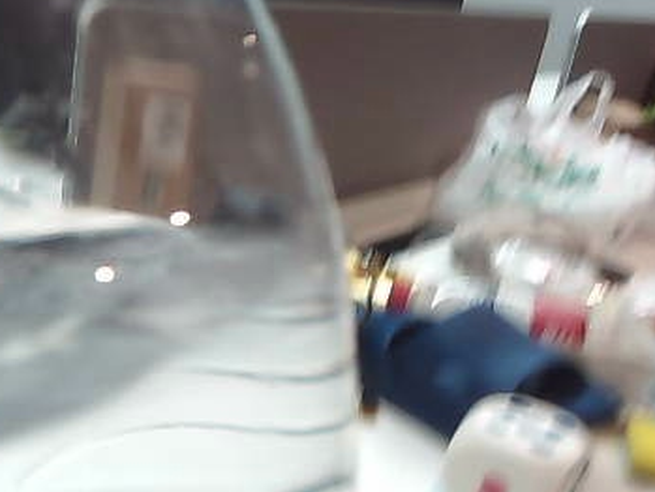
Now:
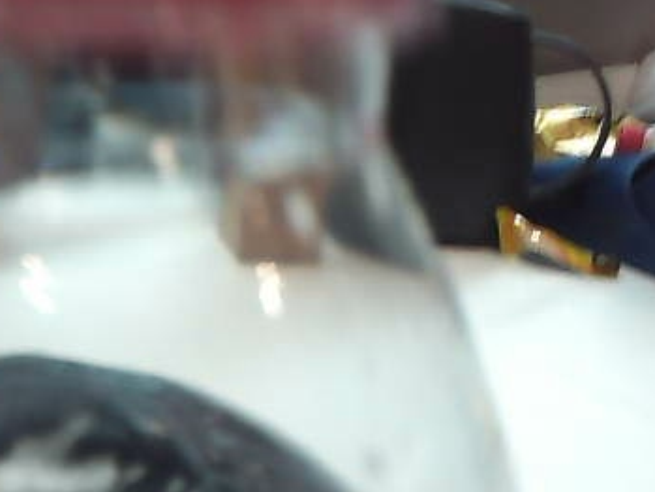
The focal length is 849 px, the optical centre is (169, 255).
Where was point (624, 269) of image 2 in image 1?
[383, 406]
